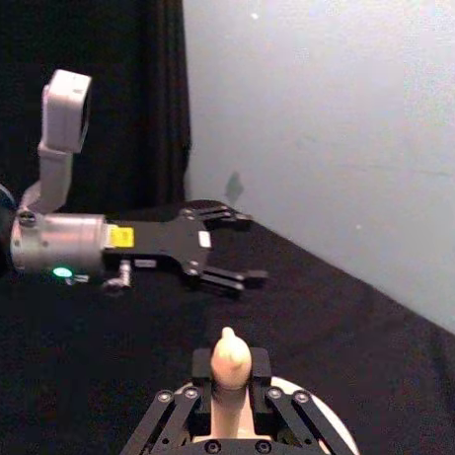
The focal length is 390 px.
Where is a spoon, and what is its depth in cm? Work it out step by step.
Pixel: (229, 364)
Edge pixels: (214, 382), (246, 382)
Span in pixels = 246 - 214 = 32 px
Actual span ~ 1.2 cm
Depth = focal length * actual span / span in pixels = 390 * 1.2 / 32 = 14.6 cm
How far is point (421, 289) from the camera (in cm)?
48.9
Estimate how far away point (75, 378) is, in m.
0.38
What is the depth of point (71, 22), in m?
0.81
